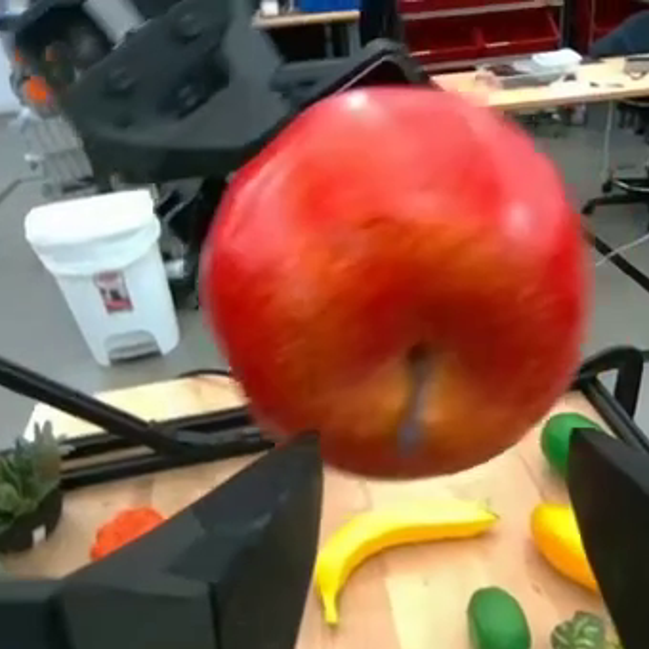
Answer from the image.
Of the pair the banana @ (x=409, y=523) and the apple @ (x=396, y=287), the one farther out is the banana.
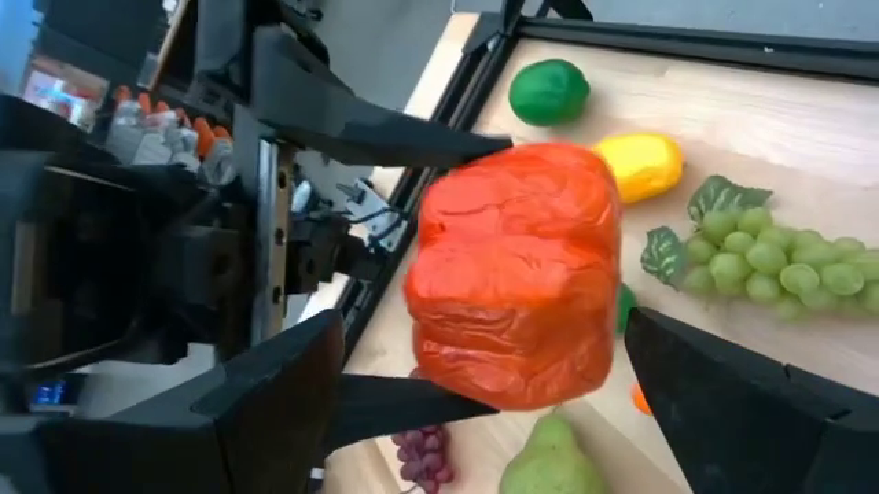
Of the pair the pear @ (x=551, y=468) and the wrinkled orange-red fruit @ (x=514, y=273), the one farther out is the pear.
